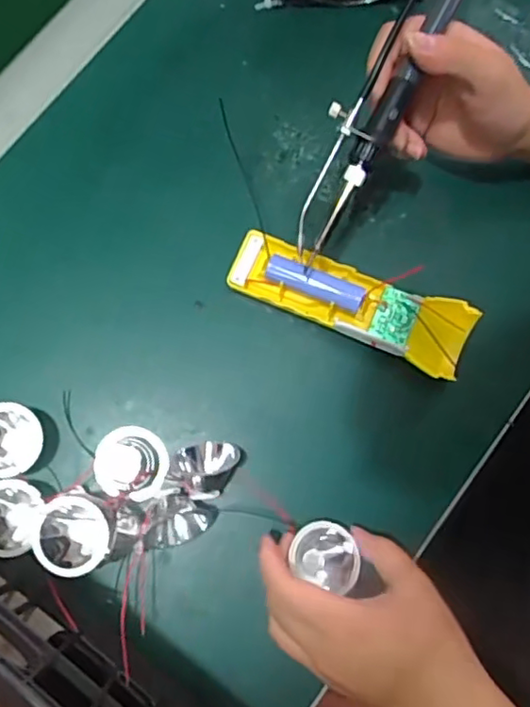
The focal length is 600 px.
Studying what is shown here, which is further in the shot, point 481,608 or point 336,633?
point 481,608

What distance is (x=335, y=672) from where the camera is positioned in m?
0.313

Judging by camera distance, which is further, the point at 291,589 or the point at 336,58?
the point at 336,58

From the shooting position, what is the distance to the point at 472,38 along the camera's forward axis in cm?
34.7

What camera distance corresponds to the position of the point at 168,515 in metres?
0.374

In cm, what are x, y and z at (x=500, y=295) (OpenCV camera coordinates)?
(16.6, -4.1, 42.8)

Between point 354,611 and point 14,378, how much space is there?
0.267 m

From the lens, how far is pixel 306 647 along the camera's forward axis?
12.57 inches

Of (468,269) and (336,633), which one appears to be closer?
(336,633)

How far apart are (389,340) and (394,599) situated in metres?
0.156

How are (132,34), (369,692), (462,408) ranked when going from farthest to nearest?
(132,34) > (462,408) > (369,692)

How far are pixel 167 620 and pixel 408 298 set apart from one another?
0.259m

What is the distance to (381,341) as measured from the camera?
1.286 ft

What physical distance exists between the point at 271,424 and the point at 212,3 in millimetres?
321

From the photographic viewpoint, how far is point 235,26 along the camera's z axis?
0.463 m

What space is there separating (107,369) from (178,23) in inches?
10.53

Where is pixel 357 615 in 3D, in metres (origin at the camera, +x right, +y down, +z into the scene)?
(0.049, 0.138, 0.315)

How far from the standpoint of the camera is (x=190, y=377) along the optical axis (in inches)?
16.25

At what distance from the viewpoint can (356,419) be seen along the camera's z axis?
0.411 m

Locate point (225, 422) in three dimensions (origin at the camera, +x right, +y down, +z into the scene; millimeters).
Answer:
(-27, 47, 408)

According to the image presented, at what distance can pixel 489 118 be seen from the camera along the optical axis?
0.359m

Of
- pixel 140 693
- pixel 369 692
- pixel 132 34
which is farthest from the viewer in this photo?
pixel 132 34

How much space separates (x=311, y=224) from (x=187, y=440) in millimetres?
181
